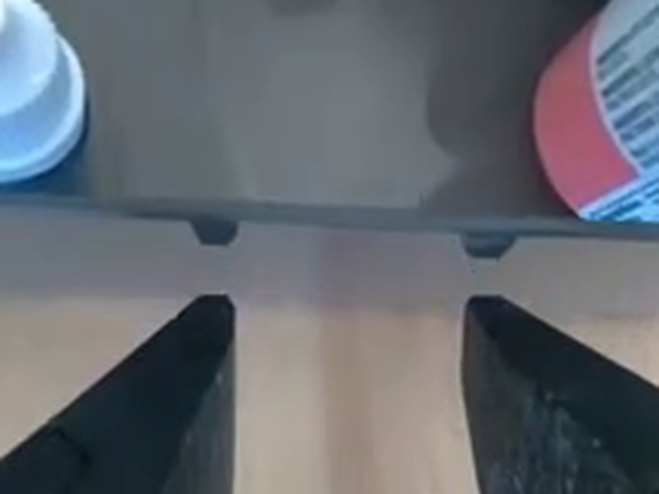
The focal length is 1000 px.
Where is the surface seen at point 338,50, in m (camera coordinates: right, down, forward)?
(0.001, -0.029, 0.148)

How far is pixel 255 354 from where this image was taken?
5.39 inches

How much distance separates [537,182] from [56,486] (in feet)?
0.33

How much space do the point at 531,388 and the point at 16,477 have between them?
46 mm

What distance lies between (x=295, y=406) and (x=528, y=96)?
0.06m

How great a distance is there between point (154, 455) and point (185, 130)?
0.08 metres

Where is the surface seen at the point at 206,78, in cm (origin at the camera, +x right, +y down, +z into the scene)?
(-1.8, -2.4, 14.3)

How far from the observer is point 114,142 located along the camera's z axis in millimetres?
139

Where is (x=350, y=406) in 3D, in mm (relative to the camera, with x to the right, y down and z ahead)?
(3, 21, 137)

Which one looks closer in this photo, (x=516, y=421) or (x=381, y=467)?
(x=516, y=421)

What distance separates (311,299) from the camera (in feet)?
0.46

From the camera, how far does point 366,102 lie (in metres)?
0.15

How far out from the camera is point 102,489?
66 millimetres

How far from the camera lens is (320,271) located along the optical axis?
0.14m

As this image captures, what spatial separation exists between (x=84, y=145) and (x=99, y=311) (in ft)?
0.07

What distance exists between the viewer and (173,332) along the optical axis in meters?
0.09

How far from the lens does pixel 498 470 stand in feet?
0.34

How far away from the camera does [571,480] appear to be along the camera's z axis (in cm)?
8.5

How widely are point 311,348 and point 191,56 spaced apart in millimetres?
45
